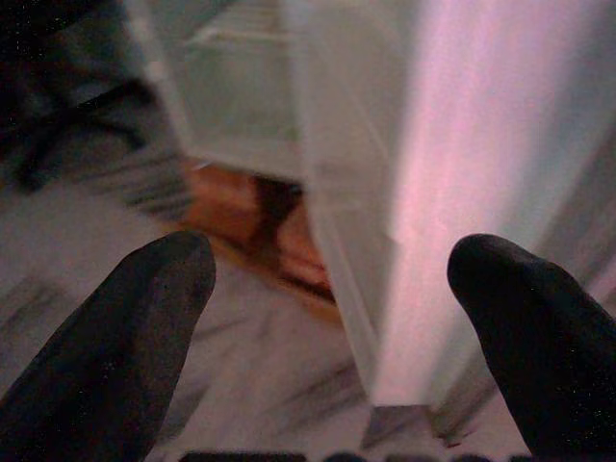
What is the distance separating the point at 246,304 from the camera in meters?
0.91

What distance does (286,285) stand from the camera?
0.87 metres

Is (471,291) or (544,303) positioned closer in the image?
(544,303)

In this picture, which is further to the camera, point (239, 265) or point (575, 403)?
point (239, 265)

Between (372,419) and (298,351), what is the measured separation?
0.644 ft

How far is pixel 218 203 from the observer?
101.9 cm

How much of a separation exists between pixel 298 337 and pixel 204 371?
0.21 m

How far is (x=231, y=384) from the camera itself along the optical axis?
2.640 ft

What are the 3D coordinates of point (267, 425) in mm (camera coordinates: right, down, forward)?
(-79, 370, 750)

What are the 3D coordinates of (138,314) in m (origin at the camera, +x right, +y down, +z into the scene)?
(-0.028, 0.014, 0.065)

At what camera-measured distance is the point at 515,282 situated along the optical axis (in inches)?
3.09

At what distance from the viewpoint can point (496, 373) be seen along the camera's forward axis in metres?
0.08

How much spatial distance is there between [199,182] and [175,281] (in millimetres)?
954

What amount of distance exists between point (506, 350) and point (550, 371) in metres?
0.01

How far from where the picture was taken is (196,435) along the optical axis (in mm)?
747

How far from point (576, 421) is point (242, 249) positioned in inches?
36.08

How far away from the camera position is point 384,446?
707 millimetres

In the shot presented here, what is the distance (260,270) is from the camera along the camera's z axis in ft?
3.00

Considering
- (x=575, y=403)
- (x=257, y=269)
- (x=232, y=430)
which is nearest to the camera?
(x=575, y=403)

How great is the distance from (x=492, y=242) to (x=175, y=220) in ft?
3.52

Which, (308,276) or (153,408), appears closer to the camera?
(153,408)

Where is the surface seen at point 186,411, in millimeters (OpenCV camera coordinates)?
(-241, 355, 777)

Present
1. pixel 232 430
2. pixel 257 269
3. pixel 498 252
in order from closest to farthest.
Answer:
1. pixel 498 252
2. pixel 232 430
3. pixel 257 269
